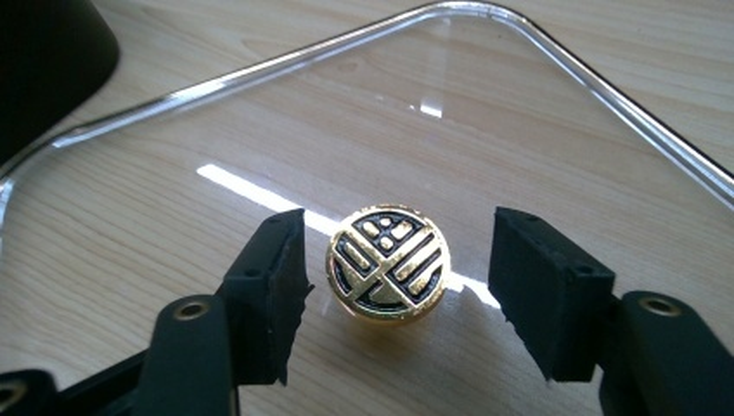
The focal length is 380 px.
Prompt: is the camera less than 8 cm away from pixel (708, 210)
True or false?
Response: false

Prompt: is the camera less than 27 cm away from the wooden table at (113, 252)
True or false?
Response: true

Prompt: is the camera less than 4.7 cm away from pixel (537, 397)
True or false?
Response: false

